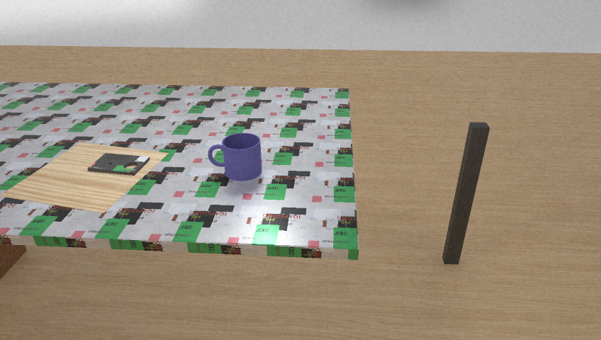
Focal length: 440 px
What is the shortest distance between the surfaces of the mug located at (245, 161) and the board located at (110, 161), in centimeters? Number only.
17.3
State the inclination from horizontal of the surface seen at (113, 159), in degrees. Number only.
0
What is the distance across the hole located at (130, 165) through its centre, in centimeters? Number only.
3.3
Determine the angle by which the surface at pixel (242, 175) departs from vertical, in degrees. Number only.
0
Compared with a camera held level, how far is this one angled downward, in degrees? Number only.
30
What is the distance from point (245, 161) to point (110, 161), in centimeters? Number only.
35.5
